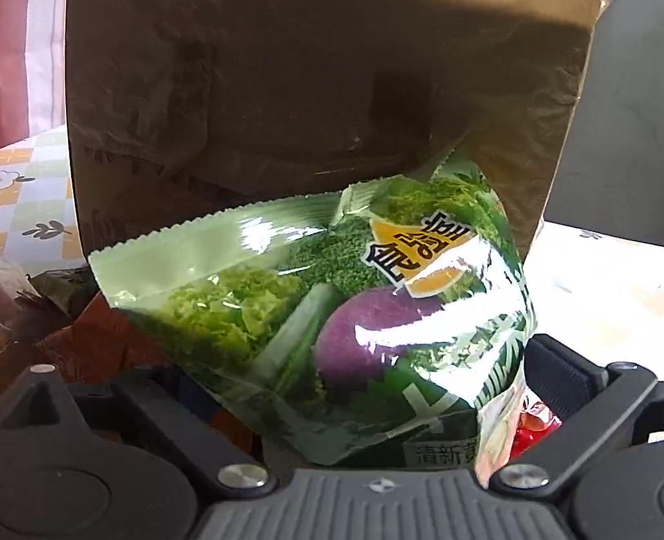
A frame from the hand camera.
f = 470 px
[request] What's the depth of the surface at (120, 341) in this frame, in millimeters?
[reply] Its depth is about 181mm.
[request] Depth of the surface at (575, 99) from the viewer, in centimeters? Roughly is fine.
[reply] Looks like 17cm.
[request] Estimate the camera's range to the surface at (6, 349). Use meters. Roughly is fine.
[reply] The depth is 0.20m.
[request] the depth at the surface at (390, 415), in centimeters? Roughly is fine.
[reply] Somewhere near 9cm.
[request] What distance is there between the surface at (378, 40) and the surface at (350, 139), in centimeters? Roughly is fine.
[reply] Just about 5cm.
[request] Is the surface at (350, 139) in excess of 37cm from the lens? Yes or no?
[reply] no
